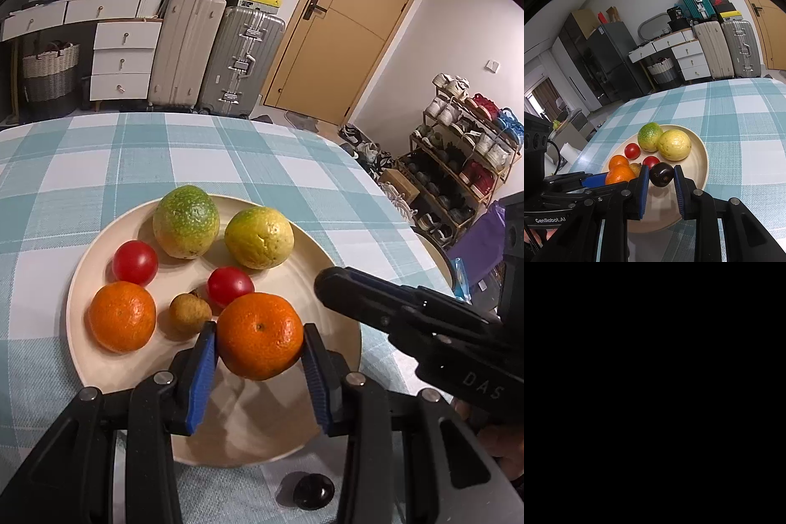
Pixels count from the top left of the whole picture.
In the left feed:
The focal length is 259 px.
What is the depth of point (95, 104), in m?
1.053
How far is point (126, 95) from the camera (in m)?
1.064
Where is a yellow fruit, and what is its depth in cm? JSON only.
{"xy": [258, 237], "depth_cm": 17.4}
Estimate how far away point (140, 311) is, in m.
0.126
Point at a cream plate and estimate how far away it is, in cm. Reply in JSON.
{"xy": [310, 268], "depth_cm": 21.7}
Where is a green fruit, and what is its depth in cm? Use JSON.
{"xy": [185, 222], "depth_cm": 16.0}
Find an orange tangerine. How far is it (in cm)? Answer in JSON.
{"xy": [260, 335], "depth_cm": 10.3}
